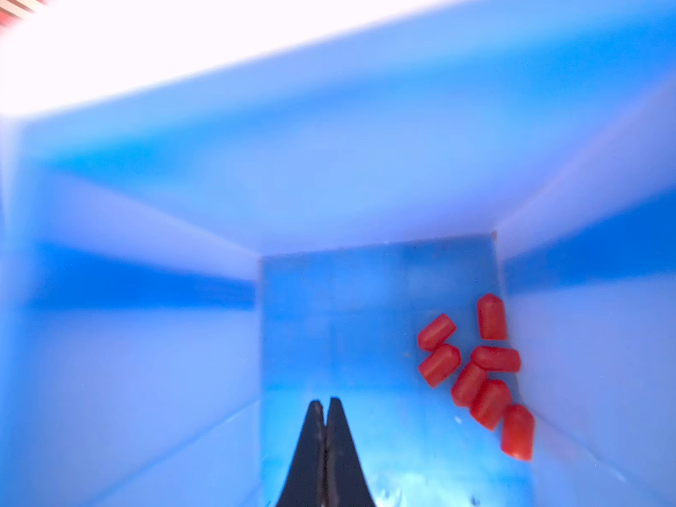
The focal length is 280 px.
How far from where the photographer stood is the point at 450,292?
147mm

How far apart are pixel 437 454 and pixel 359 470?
9.2 centimetres

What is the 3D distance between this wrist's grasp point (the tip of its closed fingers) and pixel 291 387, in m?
0.068

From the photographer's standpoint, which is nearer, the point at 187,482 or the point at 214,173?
the point at 214,173

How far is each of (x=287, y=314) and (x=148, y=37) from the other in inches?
10.11

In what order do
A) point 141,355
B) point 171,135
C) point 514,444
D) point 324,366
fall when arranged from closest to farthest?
point 171,135 < point 141,355 < point 514,444 < point 324,366

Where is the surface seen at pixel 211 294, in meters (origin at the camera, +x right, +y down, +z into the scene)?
(-0.059, 0.018, 0.129)

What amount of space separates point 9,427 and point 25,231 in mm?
44

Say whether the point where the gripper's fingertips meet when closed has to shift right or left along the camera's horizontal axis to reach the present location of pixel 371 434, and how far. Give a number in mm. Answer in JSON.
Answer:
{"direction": "right", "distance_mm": 19}

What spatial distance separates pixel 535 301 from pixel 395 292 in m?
0.061

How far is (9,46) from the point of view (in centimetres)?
27.9

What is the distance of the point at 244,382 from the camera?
0.146 metres

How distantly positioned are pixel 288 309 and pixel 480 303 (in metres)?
0.101

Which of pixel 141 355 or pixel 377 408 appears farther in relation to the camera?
pixel 377 408

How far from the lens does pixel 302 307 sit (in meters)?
0.163

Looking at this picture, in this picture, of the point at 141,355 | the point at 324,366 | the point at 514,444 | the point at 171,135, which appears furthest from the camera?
the point at 324,366

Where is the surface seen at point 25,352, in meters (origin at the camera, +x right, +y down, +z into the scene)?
(-0.077, 0.023, 0.067)

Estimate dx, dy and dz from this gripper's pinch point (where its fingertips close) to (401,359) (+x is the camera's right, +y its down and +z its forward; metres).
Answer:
(0.035, 0.000, 0.051)

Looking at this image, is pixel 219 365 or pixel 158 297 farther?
pixel 219 365

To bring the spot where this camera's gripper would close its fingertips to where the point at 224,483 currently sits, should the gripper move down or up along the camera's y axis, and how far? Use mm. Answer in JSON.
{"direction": "down", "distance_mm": 47}

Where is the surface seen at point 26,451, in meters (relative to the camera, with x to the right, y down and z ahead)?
(-0.075, 0.045, 0.066)

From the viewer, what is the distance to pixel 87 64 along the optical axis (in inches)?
9.80

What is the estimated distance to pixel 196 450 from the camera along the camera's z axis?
0.113m

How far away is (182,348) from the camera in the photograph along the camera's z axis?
0.111 meters

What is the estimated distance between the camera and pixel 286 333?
0.162 meters

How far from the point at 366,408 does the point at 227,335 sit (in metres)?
0.078

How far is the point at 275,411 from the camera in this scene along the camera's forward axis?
0.511ft
